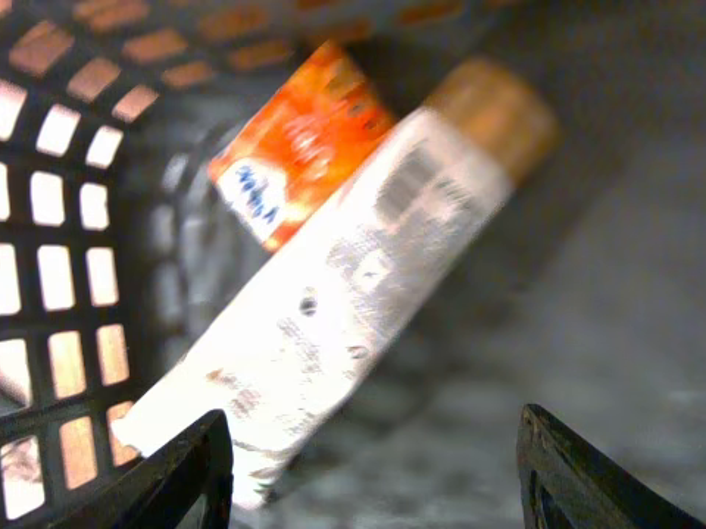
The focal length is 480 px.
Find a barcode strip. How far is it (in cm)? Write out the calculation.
Location: (416, 169)
Edges: (381, 214), (427, 156)
Span in pixels = √((427 − 381)² + (214 − 156)²) = 74 px
Physical span ≈ 2.6 cm
Depth = focal length × physical span ÷ span in pixels = 480 × 2.6 ÷ 74 = 16.9 cm
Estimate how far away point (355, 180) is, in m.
0.179
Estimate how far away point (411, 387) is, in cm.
21.3
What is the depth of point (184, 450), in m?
0.075
